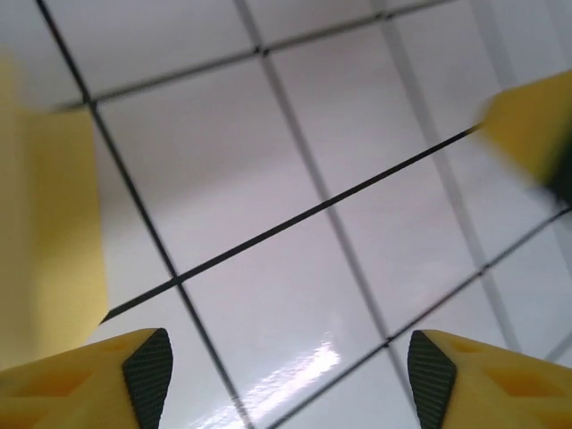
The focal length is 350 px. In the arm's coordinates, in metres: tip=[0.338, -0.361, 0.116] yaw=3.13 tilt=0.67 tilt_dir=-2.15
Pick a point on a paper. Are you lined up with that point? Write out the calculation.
Paper: at (49, 241)
Spot straight below the gripper: (210, 296)
Error right in the picture ≈ -0.077 m
Error up in the picture ≈ 0.029 m
Picture right, in the arm's axes = (cos(yaw), sin(yaw)) = (cos(3.13), sin(3.13)) = (-1.000, 0.012)
Picture up, in the arm's axes = (-sin(yaw), cos(yaw)) = (-0.012, -1.000)
Move = error right * picture right + error up * picture up = -0.077 * (-1.000, 0.012) + 0.029 * (-0.012, -1.000) = (0.077, -0.030) m
Target = tip + move = (0.338, -0.361) + (0.077, -0.030) = (0.415, -0.391) m
Distance to move = sqrt(0.077^2 + (-0.030)^2) = 0.083 m
Lined up (within 0.02 m)? 0.083 >= 0.02, so no
